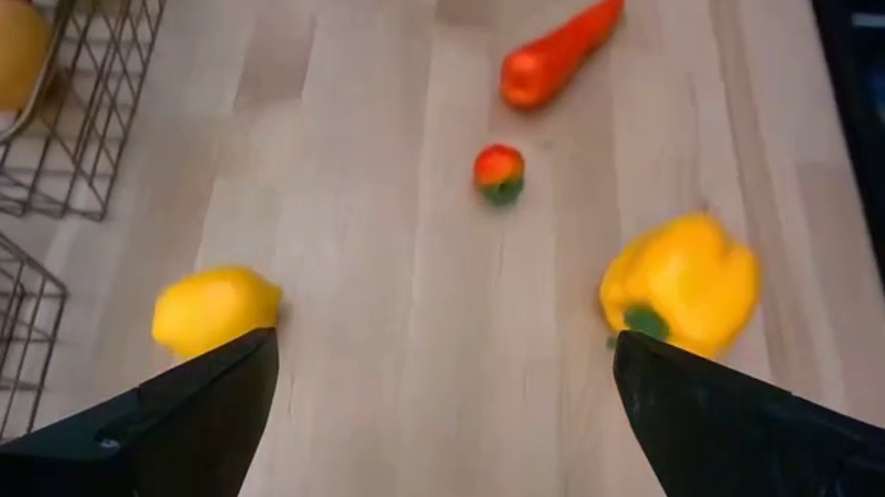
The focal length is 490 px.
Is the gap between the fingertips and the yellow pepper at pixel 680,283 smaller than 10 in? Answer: yes
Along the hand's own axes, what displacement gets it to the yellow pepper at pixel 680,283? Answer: 5.3 in to the right, 1.5 in down, 5.5 in forward
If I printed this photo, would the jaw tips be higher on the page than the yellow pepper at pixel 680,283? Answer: no
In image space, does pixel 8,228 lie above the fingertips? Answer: yes
